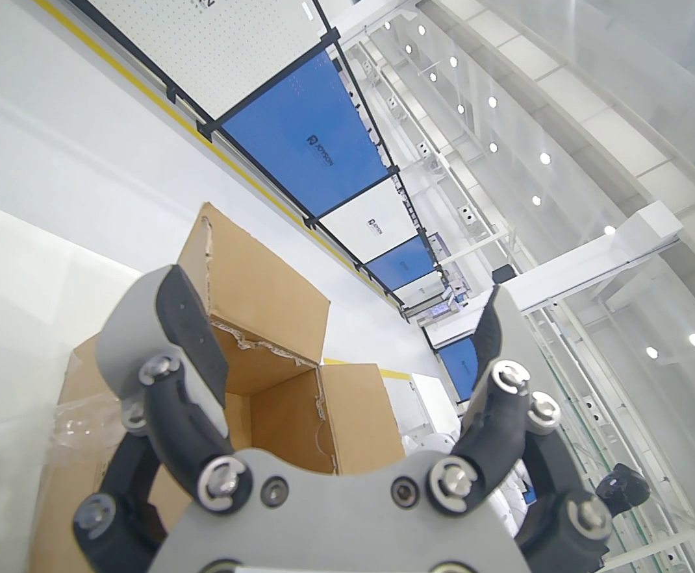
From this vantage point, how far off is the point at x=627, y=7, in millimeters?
5032 millimeters.

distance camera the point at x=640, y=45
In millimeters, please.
Estimated at 5250 millimeters.

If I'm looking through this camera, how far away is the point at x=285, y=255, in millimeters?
About 2589 millimeters.

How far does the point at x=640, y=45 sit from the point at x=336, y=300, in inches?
Looks like 305.8 inches.

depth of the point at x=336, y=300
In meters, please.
Maybe 3.241 meters.

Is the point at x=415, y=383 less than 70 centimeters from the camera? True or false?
false

